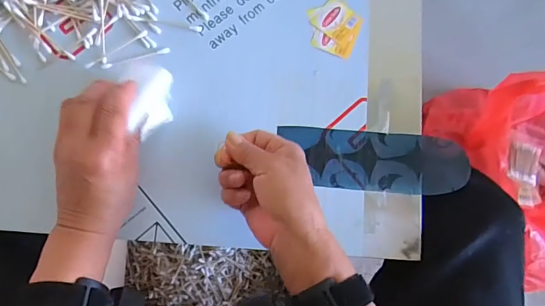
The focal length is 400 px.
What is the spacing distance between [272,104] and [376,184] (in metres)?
0.13

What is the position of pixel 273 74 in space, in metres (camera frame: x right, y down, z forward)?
(0.000, -0.082, 0.419)

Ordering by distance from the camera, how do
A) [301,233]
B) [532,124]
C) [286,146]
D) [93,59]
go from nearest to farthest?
[301,233] → [286,146] → [93,59] → [532,124]

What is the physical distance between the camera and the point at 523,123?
30.94 inches

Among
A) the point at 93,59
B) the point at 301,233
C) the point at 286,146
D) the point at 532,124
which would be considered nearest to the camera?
the point at 301,233

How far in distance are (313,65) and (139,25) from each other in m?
0.19

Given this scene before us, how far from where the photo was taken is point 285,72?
42.2cm

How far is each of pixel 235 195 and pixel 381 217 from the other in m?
0.15

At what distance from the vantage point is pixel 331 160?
412 millimetres

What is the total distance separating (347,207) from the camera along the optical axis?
15.99 inches

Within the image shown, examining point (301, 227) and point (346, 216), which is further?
point (346, 216)

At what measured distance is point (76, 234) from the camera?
12.10 inches

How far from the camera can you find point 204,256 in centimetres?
72.1

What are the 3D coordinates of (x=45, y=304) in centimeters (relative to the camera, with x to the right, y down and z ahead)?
(-16.6, 11.1, 27.8)

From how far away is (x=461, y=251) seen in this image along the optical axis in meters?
0.39

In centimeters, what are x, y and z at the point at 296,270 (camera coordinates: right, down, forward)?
(1.8, 8.9, 30.7)

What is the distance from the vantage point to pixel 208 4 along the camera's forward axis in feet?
1.40

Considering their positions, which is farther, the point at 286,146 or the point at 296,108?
the point at 296,108

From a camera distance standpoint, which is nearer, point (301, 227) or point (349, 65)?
point (301, 227)

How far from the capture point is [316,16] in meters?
0.43

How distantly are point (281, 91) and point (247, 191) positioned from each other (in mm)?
124

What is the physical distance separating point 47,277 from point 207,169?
16.6 cm

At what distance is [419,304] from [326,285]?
16.5 cm
